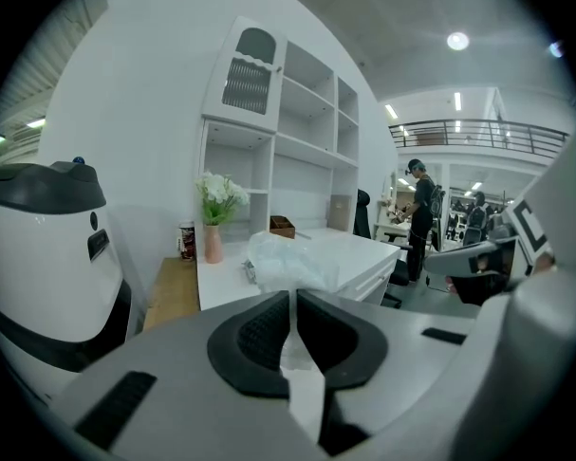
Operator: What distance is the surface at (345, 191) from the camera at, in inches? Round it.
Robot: ~40in
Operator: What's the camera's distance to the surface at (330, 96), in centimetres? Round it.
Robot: ~66cm
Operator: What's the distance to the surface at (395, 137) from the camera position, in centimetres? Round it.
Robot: ~334cm
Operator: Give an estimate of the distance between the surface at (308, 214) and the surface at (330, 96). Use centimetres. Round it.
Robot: ~82cm
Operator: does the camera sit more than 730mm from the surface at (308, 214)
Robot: Yes
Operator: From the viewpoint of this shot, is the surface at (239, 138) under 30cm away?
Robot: No
